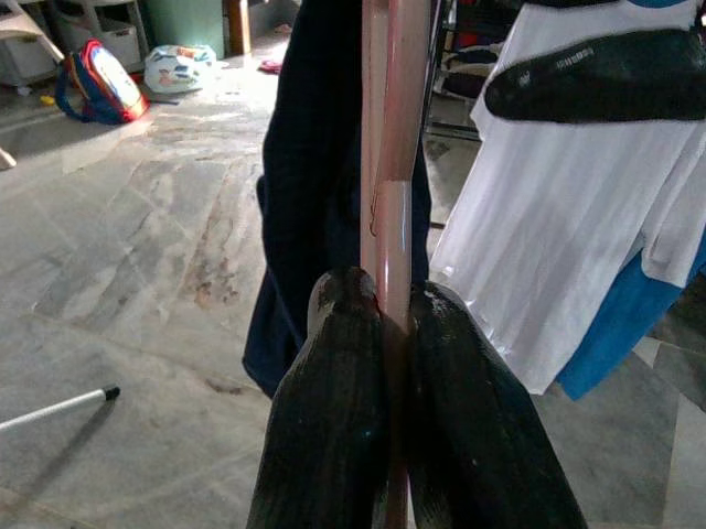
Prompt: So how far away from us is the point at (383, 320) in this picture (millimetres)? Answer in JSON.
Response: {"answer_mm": 77}

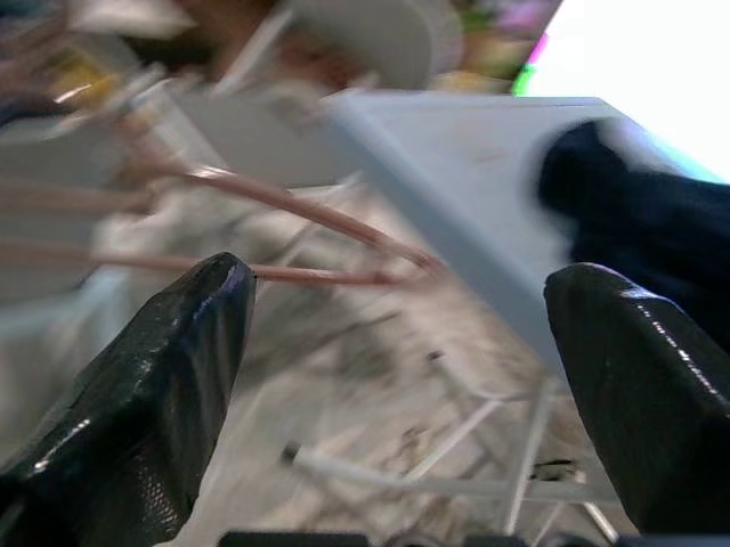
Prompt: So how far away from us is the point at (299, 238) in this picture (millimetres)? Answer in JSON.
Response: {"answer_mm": 951}

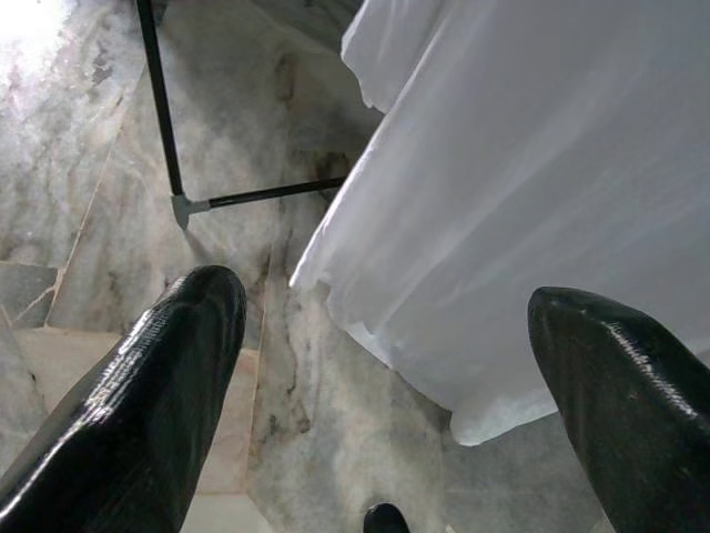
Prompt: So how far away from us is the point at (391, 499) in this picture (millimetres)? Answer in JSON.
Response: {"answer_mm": 722}

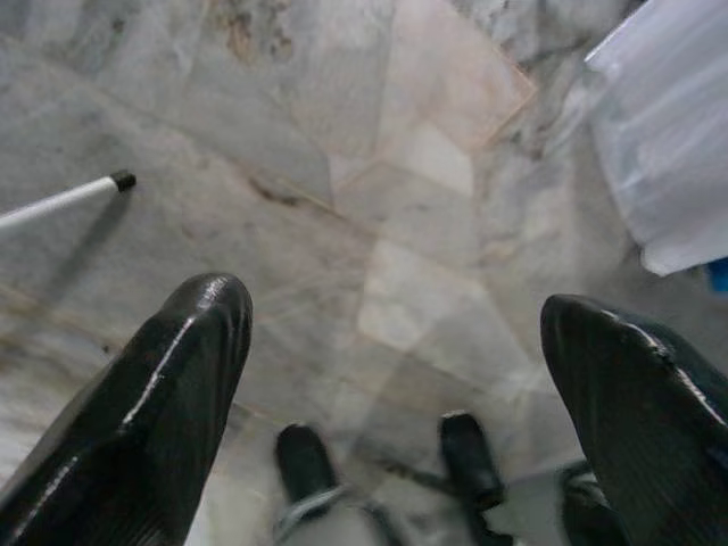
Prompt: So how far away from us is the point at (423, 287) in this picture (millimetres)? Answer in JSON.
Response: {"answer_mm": 756}

